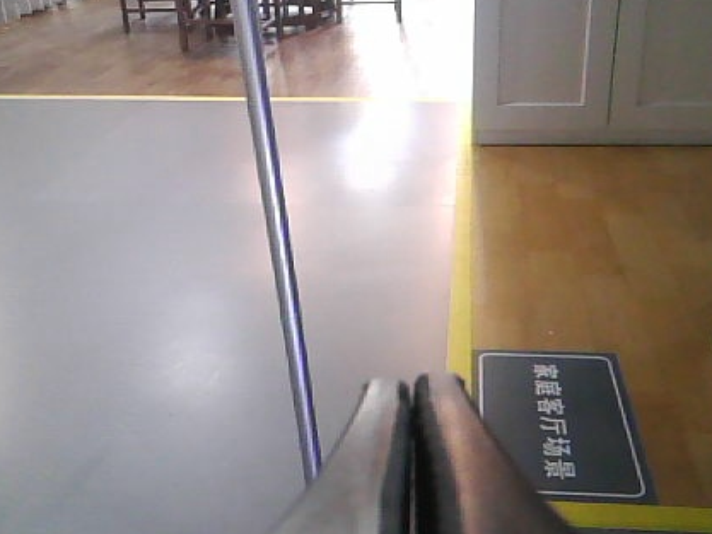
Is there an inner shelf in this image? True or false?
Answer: false
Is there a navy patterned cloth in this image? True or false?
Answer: false
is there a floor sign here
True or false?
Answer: true
